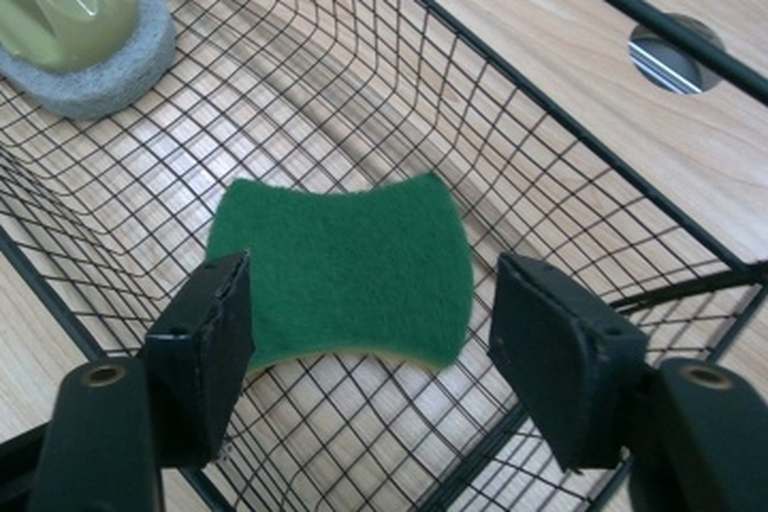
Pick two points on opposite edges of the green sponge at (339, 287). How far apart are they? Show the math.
Real span ≈ 5.9 cm
Endpoints: (337, 196), (342, 353)
Span in pixels = √((342 − 337)² + (353 − 196)²) = 157 px
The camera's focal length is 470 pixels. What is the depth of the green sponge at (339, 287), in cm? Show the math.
Distance from the camera = focal length × real span / span in pixels = 470 × 5.9 / 157 = 17.7 cm
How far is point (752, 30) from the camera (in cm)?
24.0
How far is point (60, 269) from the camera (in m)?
0.199
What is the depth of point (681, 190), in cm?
21.6
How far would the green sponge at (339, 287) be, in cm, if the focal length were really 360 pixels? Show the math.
Distance from the camera = focal length × real span / span in pixels = 360 × 5.9 / 157 = 13.5 cm
